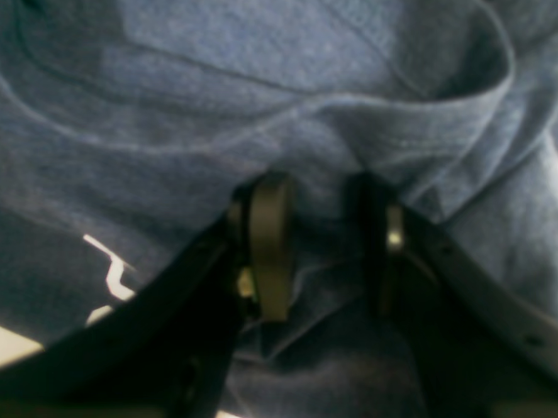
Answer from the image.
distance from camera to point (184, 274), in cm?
7.8 cm
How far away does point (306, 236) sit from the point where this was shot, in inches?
4.6 in
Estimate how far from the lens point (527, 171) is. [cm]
9.4 cm
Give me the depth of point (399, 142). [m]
0.101 m
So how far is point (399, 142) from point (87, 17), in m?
0.107 m
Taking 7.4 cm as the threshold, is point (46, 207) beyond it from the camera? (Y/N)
Y
